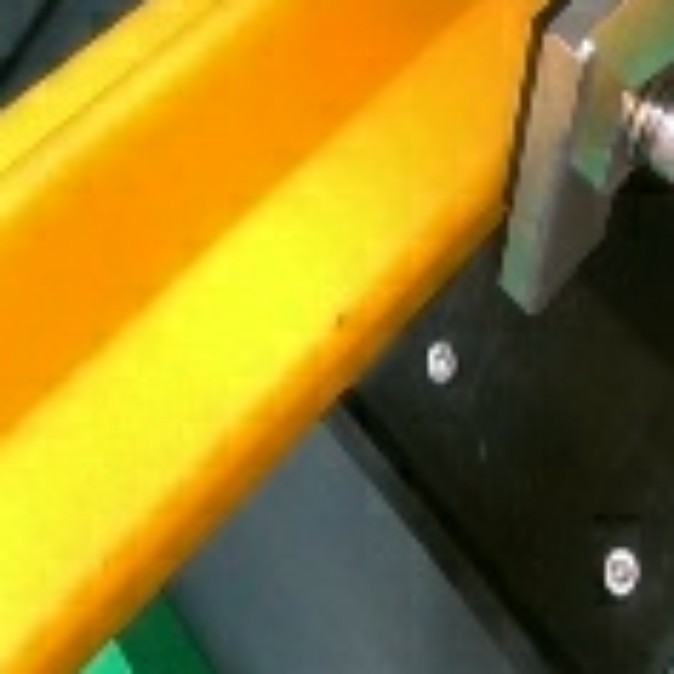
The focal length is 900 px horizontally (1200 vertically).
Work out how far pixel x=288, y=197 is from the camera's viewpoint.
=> 12.6 cm
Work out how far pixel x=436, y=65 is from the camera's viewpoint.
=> 13.6 cm
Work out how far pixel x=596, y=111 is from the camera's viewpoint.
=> 11.3 cm
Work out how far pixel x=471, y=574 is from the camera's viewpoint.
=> 23.9 cm
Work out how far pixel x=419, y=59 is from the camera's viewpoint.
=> 13.6 cm
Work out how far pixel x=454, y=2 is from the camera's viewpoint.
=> 13.8 cm
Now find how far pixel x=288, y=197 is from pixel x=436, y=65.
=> 2.9 cm
